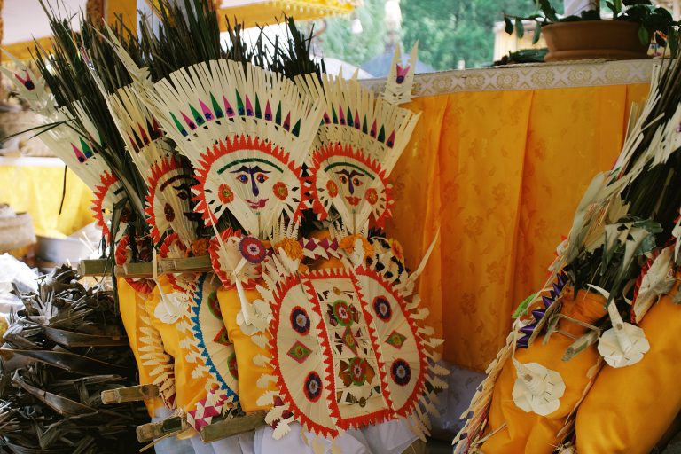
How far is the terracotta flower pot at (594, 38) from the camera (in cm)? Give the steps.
Endpoints: (547, 49), (648, 46)
Physical span ≈ 27.4 cm
Span in pixels = √((648 - 547)² + (49 - 46)²) = 101 px
Focal length ≈ 680 px
Distance from the camera = focal length × physical span / span in pixels = 680 × 27.4 / 101 = 184.5 cm
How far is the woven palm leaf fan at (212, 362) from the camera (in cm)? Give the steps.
Endpoints: (197, 274), (211, 423)
Physical span ≈ 35.7 cm
Span in pixels = √((211 - 197)² + (423 - 274)²) = 150 px
Distance from the camera = focal length × physical span / span in pixels = 680 × 35.7 / 150 = 161.8 cm
